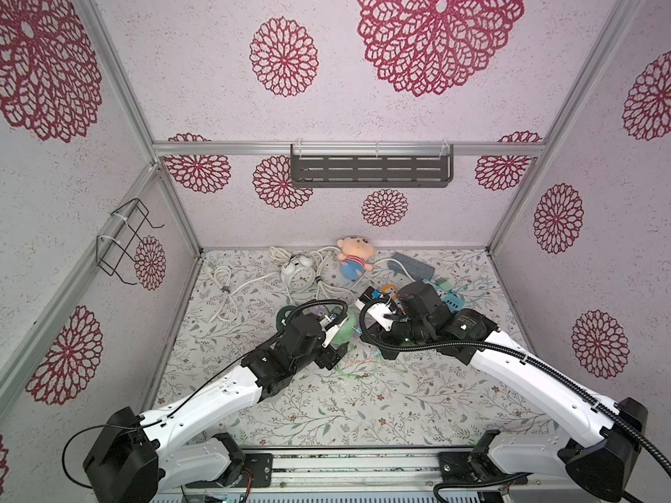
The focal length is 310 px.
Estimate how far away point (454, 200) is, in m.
1.120
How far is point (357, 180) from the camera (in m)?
0.955
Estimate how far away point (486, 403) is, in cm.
86.5
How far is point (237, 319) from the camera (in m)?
1.037
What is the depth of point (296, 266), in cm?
102.9
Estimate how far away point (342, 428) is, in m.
0.822
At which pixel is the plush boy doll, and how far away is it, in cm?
(354, 253), 112.4 cm
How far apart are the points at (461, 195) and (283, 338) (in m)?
0.856
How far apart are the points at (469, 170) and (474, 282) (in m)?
0.390
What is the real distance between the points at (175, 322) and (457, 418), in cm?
94.0
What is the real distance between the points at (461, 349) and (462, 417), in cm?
44.1
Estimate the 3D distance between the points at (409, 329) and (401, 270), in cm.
56.4
